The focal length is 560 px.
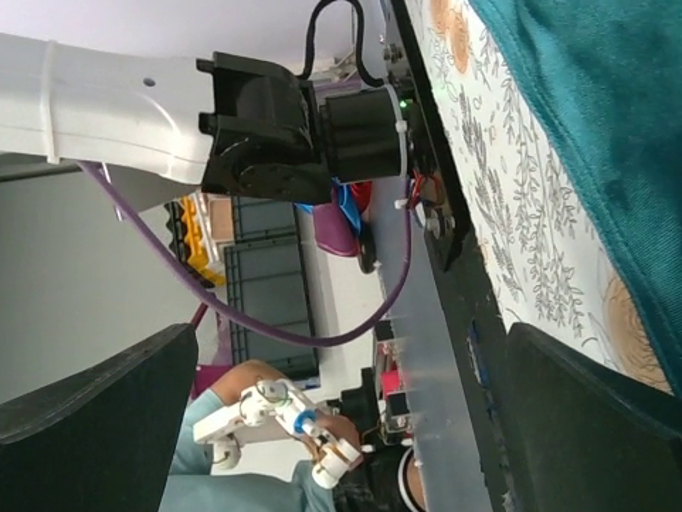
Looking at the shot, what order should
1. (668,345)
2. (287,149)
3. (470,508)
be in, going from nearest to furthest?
(668,345) < (287,149) < (470,508)

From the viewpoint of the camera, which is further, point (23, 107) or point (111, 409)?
point (23, 107)

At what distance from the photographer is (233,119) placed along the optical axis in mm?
327

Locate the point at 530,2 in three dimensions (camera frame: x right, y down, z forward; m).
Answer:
(0.058, -0.078, 0.169)

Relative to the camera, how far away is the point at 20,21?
2.042 ft

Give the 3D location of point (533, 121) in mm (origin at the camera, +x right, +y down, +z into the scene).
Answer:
(69, -48, 196)

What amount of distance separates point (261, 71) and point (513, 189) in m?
0.198

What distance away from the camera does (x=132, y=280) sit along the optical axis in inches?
106.25

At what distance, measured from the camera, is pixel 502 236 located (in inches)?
9.76

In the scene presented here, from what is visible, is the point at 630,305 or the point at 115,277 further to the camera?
the point at 115,277

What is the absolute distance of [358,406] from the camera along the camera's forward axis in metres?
1.039

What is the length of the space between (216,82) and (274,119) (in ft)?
0.142

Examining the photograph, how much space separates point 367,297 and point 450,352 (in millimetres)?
1935

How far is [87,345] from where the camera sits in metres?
2.601

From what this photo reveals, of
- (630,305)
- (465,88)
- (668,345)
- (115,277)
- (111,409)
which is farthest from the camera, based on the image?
(115,277)

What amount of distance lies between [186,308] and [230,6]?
2.139 meters

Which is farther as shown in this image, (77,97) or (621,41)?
(77,97)

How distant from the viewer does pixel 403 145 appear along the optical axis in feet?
1.194

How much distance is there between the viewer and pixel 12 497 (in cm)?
7.0

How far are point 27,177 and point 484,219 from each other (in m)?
3.245

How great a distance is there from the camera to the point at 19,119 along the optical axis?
30.0 centimetres

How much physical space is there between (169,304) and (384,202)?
218.9cm

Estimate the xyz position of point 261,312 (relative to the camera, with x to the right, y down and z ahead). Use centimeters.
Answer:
(-33.8, 24.3, 238.9)
